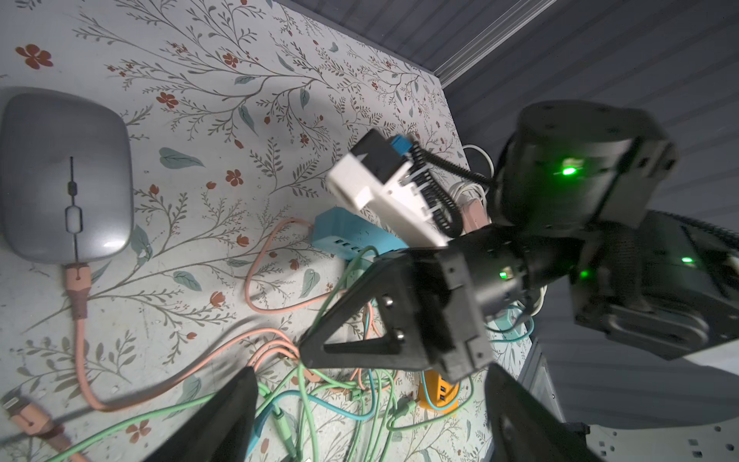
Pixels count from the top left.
Query: how far forward must the claw go to be level with the grey mouse seen at column 66, row 176
Result: Approximately 0.096 m.
Query: Give me the side offset to the grey mouse seen at column 66, row 176, measured from the fingertips.
Result: 0.188 m to the left.
Query: In its own camera frame, must the tool tip rise or drop to point straight at the grey mouse seen at column 66, row 176?
Result: Up.
